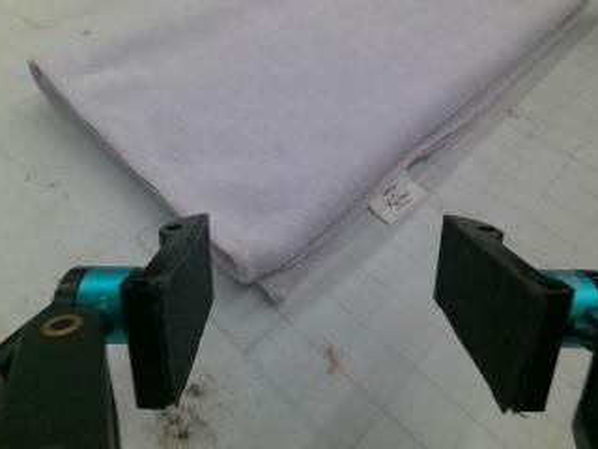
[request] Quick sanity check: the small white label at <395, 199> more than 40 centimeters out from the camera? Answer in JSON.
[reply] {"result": false}
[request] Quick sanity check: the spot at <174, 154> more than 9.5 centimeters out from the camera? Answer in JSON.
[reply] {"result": true}
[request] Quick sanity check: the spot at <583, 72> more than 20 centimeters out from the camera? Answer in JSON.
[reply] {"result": true}
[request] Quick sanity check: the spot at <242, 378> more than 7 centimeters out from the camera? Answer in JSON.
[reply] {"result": true}
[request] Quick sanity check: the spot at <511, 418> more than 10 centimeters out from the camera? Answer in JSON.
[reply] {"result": true}
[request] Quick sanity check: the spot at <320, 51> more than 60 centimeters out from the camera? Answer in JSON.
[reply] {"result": false}
